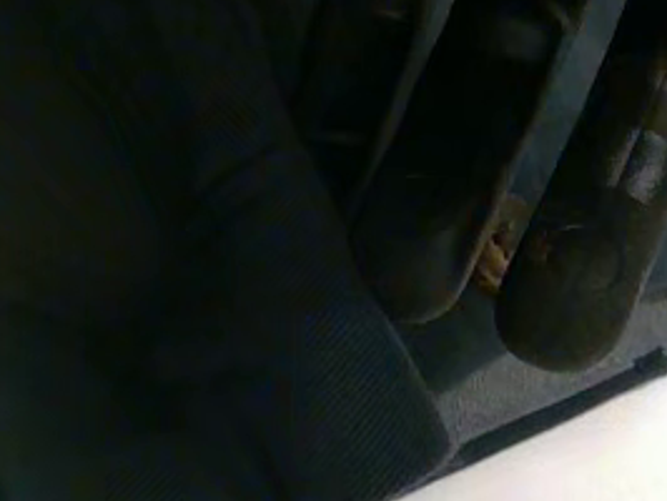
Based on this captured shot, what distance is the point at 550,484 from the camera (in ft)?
0.568

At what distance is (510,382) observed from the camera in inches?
6.79

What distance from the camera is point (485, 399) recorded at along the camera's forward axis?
16.8 centimetres

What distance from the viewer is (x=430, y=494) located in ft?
0.517

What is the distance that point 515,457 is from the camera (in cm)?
17.1
